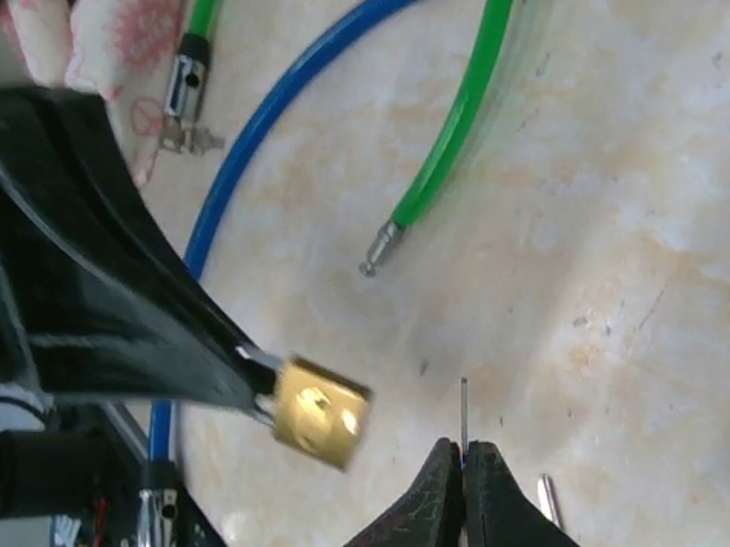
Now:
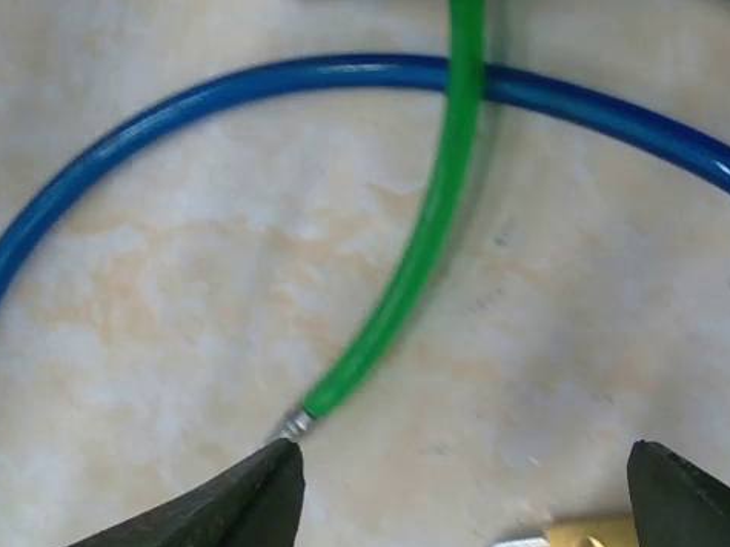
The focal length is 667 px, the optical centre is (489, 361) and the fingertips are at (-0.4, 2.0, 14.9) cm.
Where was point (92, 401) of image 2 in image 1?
[273, 256]
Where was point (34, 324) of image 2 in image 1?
[247, 208]
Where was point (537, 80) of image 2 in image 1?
out of view
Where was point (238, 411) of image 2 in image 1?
[358, 242]
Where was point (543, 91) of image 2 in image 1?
out of view
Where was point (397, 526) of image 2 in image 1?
[454, 314]
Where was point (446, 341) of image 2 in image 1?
[498, 158]
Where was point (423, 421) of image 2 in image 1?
[477, 225]
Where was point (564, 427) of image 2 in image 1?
[579, 210]
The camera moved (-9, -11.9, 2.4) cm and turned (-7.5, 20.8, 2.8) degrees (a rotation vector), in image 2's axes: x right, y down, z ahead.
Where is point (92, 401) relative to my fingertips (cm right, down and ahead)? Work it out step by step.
Same point in image 1: (273, 256)
Lens distortion: small
With the camera's turn undone = (273, 256) rotated by (7.5, -20.8, -2.8) degrees = (-70, 149)
Disparity in y = 149 - 401 = -252 px
Pixels from centre = 149 - 361 = -212 px
Depth = (focal length * move down - pixels from centre * move ahead) / disparity = (667 * (-11.9) - (-212) * 2.4) / (-252) = (-7937.3 - (-508.8)) / (-252) = -7428.5 / (-252) = 29.5 cm
Right of the camera = (x - centre x) * depth / focal length = (92 - 489) * 29.5 / 667 = -17.6 cm
Down from the camera = (y - centre y) * depth / focal length = (401 - 361) * 29.5 / 667 = 1.8 cm
Offset = (right, down, depth) - fingertips = (-17.6, 1.8, 29.5) - (-0.4, 2.0, 14.9) = (-17.2, -0.2, 14.6) cm
Between the fingers? no
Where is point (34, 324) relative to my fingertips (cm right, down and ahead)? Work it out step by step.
Same point in image 1: (247, 208)
Lens distortion: small
With the camera's turn undone = (247, 208) rotated by (7.5, -20.8, -2.8) degrees = (-120, 83)
Disparity in y = 83 - 324 = -241 px
Pixels from centre = 83 - 361 = -278 px
Depth = (focal length * move down - pixels from centre * move ahead) / disparity = (667 * (-11.9) - (-278) * 2.4) / (-241) = (-7937.3 - (-667.2)) / (-241) = -7270.1 / (-241) = 30.2 cm
Right of the camera ≈ -20.9 cm
Down from the camera ≈ -1.7 cm
Offset = (right, down, depth) - fingertips = (-20.9, -1.7, 30.2) - (-0.4, 2.0, 14.9) = (-20.5, -3.7, 15.3) cm
Between the fingers? no
